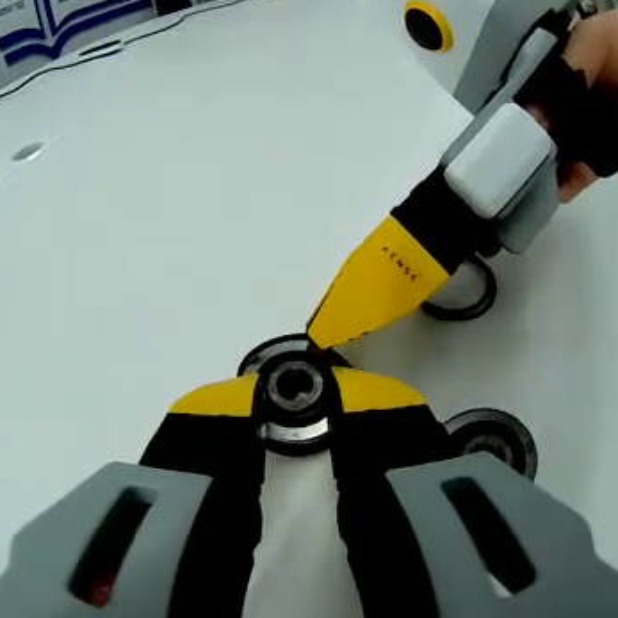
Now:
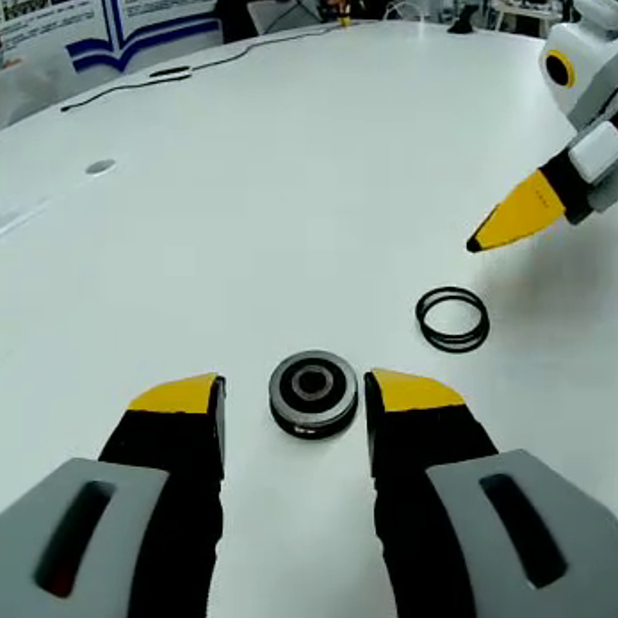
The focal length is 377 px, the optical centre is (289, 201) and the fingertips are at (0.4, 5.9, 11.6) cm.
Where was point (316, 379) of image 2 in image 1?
[300, 378]
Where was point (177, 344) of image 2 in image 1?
[113, 355]
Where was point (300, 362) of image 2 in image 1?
[277, 358]
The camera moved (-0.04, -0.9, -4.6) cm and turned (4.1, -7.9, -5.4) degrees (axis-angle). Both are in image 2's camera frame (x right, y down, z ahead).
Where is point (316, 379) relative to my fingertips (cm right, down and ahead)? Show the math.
In image 1: (300, 378)
Lens distortion: large, but it has little effect on this depth
Without the rotation = (300, 378) rotated by (-4.1, 7.9, 5.4) degrees = (335, 417)
Disparity in y = 417 − 379 = 38 px
Pixels from centre = 417 − 201 = 216 px
Depth = (focal length × move down − pixels from centre × move ahead) ÷ disparity = (377 × (-0.9) − 216 × (-4.6)) ÷ 38 = (-339.3 − (-993.6)) ÷ 38 = 654.3 ÷ 38 = 17.2 cm
Right of the camera ≈ 1.4 cm
Down from the camera ≈ 8.8 cm
Offset = (right, down, depth) − fingertips = (1.4, 8.8, 17.2) − (0.4, 5.9, 11.6) = (1.0, 2.9, 5.6) cm
Would the fingertips close on that exact spot? no
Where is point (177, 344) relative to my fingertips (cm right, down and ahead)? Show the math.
In image 1: (113, 355)
Lens distortion: too large to triangulate
Estimated depth ≈ 21.0 cm
Right of the camera ≈ -6.8 cm
Down from the camera ≈ 8.7 cm
Offset = (right, down, depth) − fingertips = (-6.8, 8.7, 21.0) − (0.4, 5.9, 11.6) = (-7.2, 2.8, 9.4) cm
Would the fingertips close on that exact spot? no
